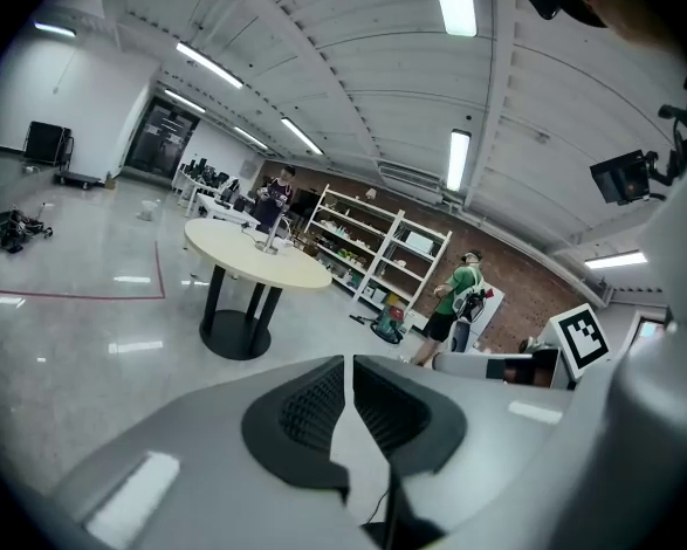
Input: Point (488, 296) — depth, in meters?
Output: It's 2.53 meters away.
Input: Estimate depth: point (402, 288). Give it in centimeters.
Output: 388 centimeters, roughly.
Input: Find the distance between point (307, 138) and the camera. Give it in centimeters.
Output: I'd say 314 centimeters.
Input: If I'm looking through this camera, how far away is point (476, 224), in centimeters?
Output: 293 centimeters from the camera.
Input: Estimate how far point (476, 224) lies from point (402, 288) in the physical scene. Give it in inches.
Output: I get 83 inches.
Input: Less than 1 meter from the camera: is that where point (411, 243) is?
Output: No.
